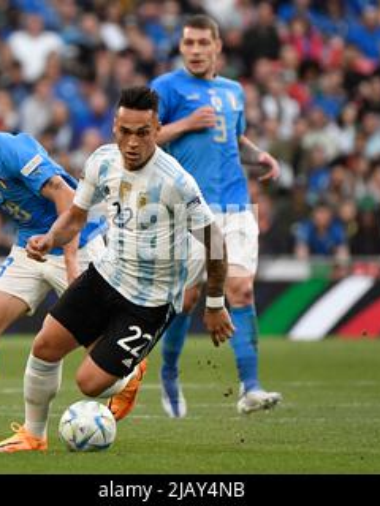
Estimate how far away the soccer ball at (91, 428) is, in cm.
914.1
